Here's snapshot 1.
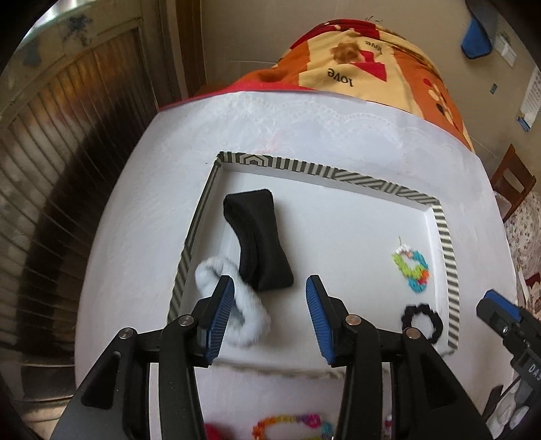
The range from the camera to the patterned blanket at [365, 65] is 29.0 centimeters.
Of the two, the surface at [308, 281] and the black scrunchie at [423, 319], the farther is the black scrunchie at [423, 319].
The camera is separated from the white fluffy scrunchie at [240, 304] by 15.5 centimeters.
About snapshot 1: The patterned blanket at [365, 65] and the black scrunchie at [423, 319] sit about 45.3 centimeters from each other.
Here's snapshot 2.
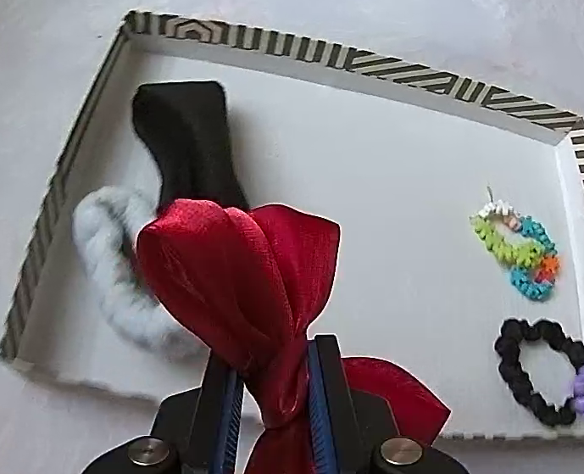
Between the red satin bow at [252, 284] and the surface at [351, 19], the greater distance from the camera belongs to the surface at [351, 19].
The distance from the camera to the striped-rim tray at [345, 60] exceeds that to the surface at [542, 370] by 4.6 centimeters.
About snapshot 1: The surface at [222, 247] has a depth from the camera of 22.2 centimeters.
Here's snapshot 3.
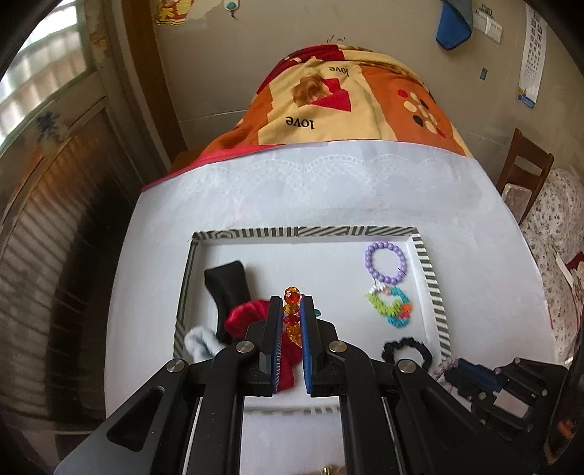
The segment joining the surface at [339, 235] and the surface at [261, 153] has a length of 18.9 centimeters.
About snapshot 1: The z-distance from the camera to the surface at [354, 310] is 20.2 centimeters.
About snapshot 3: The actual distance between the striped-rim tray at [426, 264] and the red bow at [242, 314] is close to 25.1 centimeters.
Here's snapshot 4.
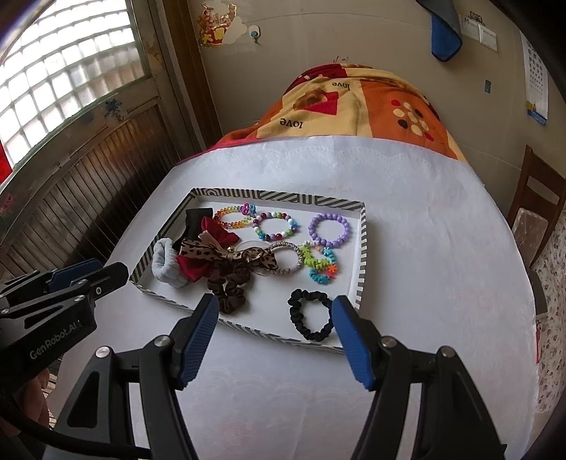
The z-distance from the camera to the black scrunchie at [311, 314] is 25.6 centimeters.
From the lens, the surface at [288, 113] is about 46.2 centimeters away.
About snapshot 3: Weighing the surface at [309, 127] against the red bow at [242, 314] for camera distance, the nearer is the red bow at [242, 314].
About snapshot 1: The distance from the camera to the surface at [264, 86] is 28.0 centimeters.
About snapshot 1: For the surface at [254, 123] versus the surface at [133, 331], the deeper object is the surface at [254, 123].
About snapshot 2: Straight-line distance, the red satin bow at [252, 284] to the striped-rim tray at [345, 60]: 25.2 centimeters.
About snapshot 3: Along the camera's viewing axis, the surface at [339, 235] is 31.5 centimeters out.
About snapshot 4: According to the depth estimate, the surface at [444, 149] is 36.5 centimeters from the camera.
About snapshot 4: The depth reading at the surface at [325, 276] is 27.8 centimeters.
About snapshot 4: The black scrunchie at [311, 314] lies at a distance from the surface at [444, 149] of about 49.5 centimeters.
